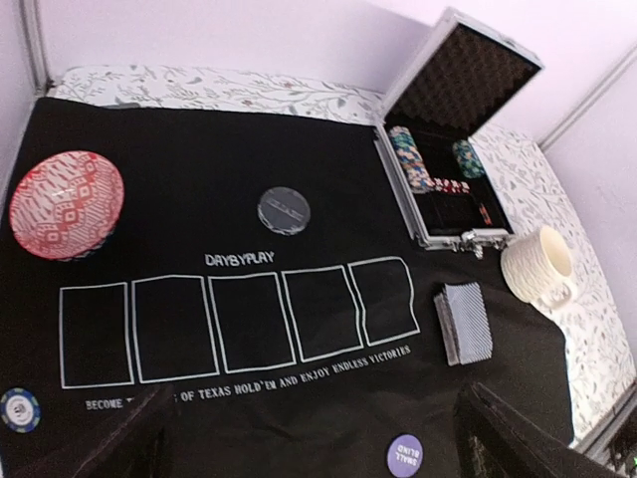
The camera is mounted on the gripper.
[INFO] depth diff point (427,142) - point (179,454): 30.0 cm.
[INFO] point (400,288) depth value: 38.5 cm.
[INFO] distance from camera to point (200,394): 26.2 cm.
[INFO] nearer of point (187,431) and point (379,76): Point (187,431).
[INFO] camera-to-point (446,163) distance: 53.7 cm.
